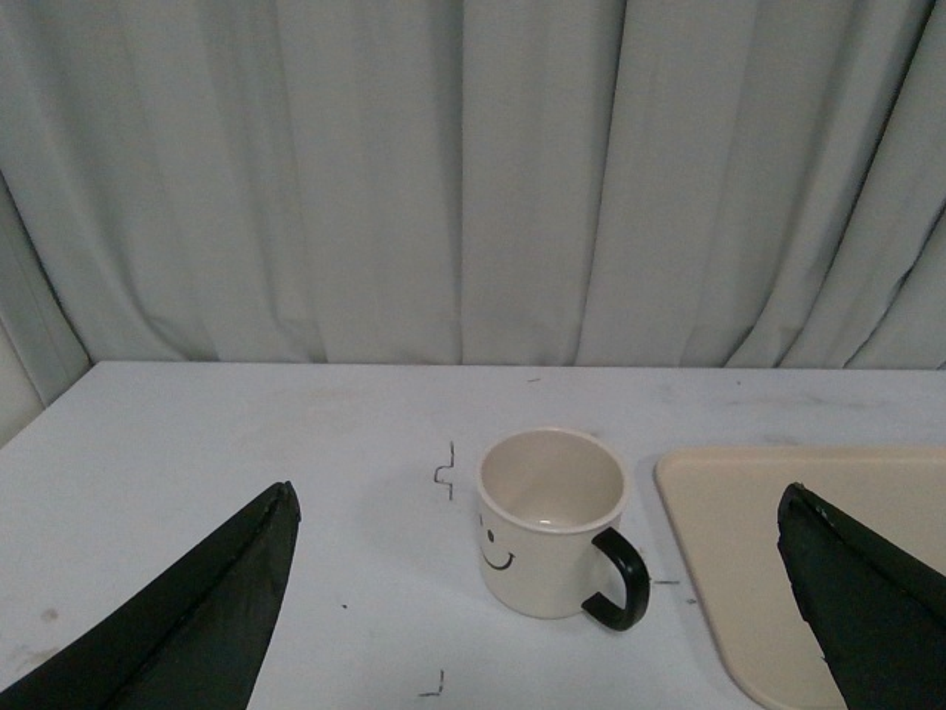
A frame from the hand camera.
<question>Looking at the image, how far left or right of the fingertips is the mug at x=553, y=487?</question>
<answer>48 mm to the right.</answer>
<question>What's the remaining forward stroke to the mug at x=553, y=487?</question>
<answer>~239 mm.</answer>
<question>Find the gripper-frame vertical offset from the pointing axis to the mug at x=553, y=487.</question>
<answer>213 mm down.</answer>
